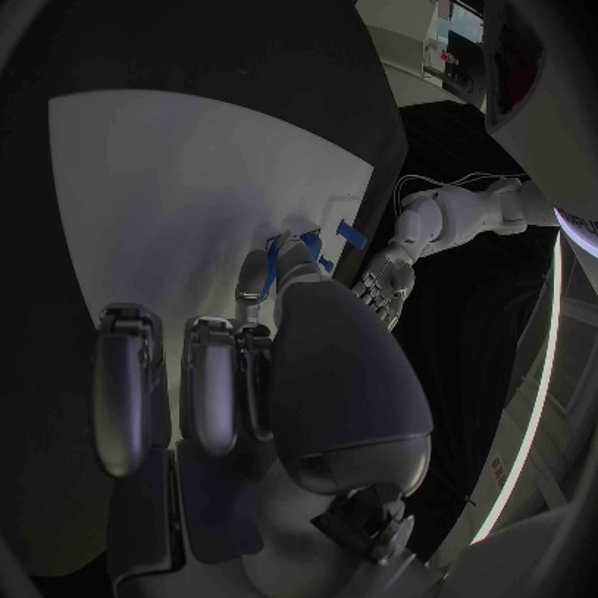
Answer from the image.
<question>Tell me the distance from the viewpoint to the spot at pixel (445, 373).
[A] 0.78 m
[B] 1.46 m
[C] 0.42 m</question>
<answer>A</answer>
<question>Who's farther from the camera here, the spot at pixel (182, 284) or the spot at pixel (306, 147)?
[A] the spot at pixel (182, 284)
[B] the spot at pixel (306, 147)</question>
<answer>B</answer>
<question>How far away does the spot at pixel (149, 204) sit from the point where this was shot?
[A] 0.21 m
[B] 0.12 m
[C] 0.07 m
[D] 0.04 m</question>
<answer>C</answer>
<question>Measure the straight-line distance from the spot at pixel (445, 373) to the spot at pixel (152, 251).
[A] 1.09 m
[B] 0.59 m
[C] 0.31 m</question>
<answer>A</answer>
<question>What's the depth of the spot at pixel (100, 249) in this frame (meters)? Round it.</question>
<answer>0.06 m</answer>
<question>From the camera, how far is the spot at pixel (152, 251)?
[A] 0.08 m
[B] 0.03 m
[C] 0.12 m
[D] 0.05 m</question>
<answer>A</answer>
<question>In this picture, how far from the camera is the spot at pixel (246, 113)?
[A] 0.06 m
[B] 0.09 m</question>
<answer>B</answer>
